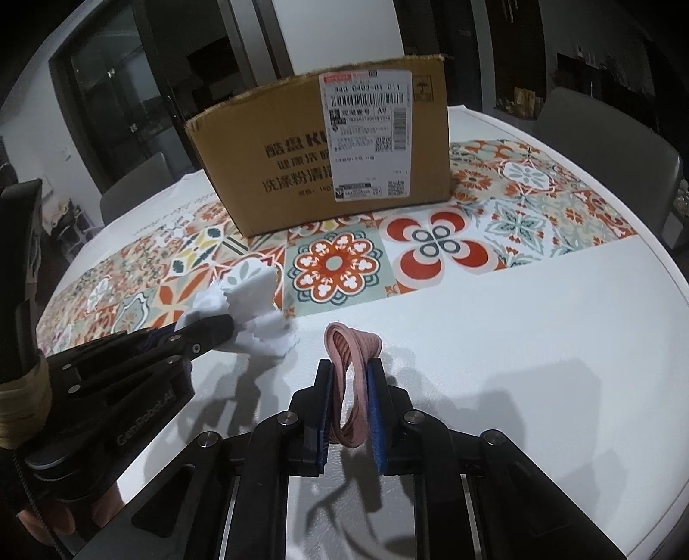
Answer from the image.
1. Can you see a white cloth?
yes
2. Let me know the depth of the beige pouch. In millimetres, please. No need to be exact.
no beige pouch visible
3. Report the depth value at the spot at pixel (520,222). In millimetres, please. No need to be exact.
roughly 215 mm
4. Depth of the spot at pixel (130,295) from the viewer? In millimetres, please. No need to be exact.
roughly 281 mm
